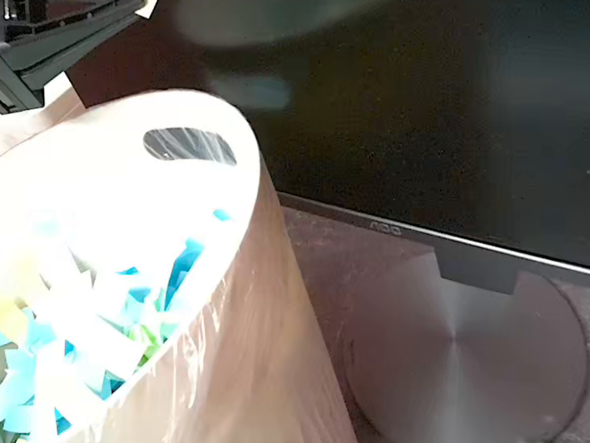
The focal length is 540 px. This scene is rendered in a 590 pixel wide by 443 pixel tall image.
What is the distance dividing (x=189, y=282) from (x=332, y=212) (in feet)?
0.401

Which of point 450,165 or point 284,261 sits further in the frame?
point 450,165

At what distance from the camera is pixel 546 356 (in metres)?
0.465

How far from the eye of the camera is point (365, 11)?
26.9 cm

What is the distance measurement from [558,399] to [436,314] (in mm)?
113

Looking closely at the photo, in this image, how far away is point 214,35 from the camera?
33.2cm

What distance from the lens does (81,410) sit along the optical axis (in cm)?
29.5

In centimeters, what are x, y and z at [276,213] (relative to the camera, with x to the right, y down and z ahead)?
(-1.0, -0.5, 27.1)

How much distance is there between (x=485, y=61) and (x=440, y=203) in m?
0.100

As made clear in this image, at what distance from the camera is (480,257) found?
0.357 metres

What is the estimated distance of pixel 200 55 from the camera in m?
0.352

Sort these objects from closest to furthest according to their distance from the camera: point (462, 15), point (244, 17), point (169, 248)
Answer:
point (462, 15) → point (244, 17) → point (169, 248)

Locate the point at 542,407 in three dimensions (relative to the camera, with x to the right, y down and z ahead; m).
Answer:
(0.184, 0.128, 0.442)

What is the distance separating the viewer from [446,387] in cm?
47.3

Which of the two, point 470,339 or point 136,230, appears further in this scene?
point 470,339

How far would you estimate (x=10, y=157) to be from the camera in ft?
1.243

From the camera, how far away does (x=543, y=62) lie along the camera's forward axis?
9.63 inches

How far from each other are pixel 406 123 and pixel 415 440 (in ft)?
0.850

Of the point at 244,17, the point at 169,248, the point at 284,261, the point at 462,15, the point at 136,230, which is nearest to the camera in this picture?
the point at 462,15

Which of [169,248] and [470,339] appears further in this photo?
[470,339]

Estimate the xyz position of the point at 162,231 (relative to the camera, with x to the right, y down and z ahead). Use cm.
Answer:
(-11.2, 0.6, 44.8)

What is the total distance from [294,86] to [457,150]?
0.331 feet
